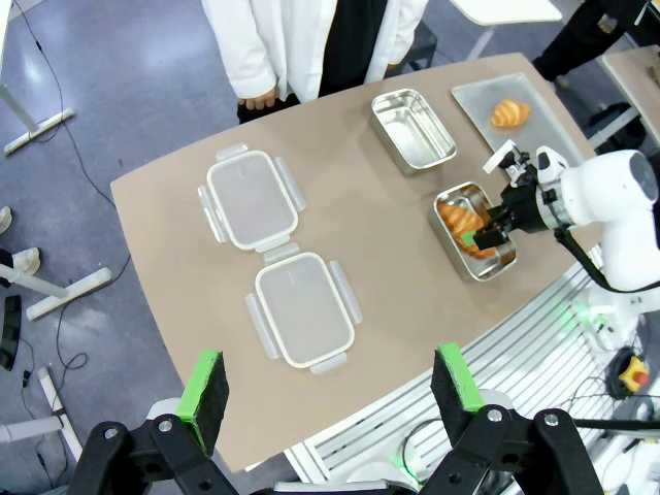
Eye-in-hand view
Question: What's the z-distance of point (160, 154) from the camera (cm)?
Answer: About 162.2 cm.

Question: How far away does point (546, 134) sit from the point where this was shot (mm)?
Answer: Approximately 863 mm.

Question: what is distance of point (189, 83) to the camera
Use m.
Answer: 1.750 m or so.

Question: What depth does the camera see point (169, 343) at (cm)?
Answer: That's 59.7 cm.

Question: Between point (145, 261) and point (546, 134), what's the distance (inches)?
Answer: Straight line: 39.7 in.

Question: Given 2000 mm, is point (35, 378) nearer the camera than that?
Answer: Yep.

